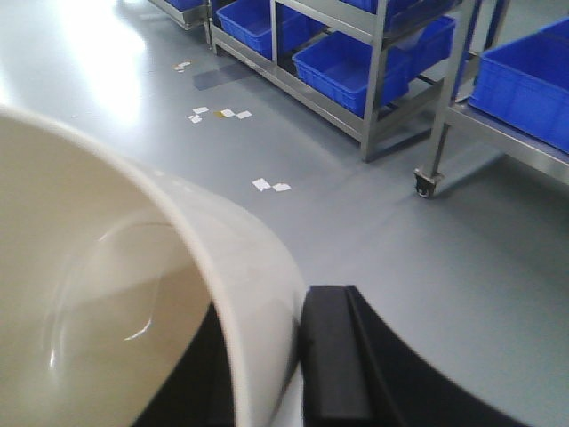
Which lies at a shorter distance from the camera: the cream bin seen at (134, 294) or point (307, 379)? Pretty sure it's point (307, 379).
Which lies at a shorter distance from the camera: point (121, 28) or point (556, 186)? Pretty sure it's point (556, 186).
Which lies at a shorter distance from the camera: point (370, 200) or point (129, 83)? Pretty sure it's point (370, 200).
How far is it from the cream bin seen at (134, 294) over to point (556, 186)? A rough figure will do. About 6 feet apart.
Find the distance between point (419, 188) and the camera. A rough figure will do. The camera is 5 feet from point (419, 188).
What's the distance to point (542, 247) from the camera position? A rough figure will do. Roughly 5 feet from the viewpoint.
